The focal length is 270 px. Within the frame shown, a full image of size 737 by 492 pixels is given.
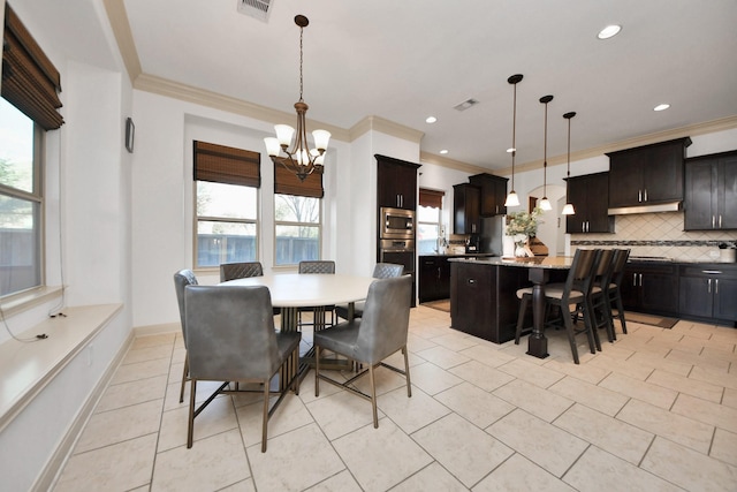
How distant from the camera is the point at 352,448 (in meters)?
1.43

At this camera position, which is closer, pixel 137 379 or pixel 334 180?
pixel 137 379

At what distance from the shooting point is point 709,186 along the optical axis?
3.80 metres

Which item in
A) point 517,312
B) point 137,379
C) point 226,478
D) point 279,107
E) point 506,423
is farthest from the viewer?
point 279,107

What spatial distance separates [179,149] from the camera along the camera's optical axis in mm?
3203

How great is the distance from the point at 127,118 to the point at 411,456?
384cm

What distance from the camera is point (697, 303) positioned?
365 centimetres

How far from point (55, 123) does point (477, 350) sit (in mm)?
4140

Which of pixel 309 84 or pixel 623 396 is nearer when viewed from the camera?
pixel 623 396

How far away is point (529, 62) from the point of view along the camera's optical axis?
2732mm

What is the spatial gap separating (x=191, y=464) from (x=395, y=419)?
1104mm

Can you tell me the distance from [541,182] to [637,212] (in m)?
1.82

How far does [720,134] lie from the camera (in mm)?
3904

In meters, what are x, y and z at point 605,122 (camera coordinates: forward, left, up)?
(4.01, -3.58, 1.86)

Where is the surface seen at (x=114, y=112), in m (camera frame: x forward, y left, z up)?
(2.49, 2.38, 1.25)

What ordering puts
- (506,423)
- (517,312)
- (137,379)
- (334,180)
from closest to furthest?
(506,423), (137,379), (517,312), (334,180)

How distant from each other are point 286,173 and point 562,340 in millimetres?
4237

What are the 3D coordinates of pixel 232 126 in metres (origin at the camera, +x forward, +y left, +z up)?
(3.63, 1.87, 1.64)

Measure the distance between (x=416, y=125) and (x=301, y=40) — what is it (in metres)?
2.27

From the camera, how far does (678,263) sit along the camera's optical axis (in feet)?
12.4

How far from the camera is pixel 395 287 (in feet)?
5.47

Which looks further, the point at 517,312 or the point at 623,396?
the point at 517,312

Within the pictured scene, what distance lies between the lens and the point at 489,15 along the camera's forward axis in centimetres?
216
